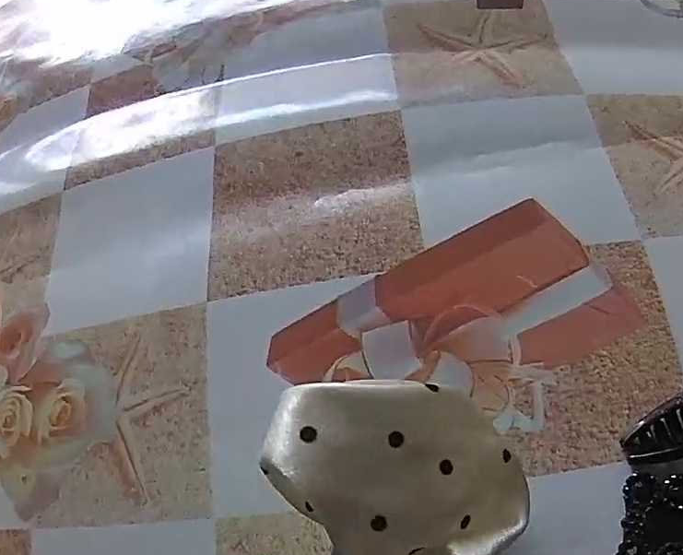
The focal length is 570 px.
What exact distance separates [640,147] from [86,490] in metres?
0.210

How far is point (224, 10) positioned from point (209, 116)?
0.231 feet

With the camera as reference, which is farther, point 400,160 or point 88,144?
point 88,144

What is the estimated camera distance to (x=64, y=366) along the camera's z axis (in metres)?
0.172

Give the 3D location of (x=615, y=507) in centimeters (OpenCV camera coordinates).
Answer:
(6.9, 5.6, 12.2)

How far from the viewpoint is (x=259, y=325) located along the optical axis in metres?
0.165

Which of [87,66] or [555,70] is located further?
[87,66]

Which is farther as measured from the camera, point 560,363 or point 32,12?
point 32,12

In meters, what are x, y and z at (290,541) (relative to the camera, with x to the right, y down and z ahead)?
(-0.014, 0.067, 0.134)

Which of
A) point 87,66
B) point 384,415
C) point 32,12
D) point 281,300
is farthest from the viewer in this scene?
point 32,12

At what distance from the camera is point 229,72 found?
221 mm

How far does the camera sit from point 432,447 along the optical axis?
91 mm

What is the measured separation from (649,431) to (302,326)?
0.099 m

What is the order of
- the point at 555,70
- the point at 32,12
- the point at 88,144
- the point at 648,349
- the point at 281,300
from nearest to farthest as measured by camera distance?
the point at 648,349
the point at 281,300
the point at 555,70
the point at 88,144
the point at 32,12

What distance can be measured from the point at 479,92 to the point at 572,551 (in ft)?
0.505

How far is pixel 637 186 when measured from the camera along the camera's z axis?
0.166 metres

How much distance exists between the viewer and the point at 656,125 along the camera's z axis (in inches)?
6.96

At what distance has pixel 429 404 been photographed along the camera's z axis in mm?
93

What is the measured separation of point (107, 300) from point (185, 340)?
0.036m

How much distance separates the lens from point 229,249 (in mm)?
180

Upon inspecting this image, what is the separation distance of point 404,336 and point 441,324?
1.1cm

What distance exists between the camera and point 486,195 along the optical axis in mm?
173

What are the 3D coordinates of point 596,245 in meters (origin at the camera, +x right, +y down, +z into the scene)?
(0.075, -0.012, 0.158)
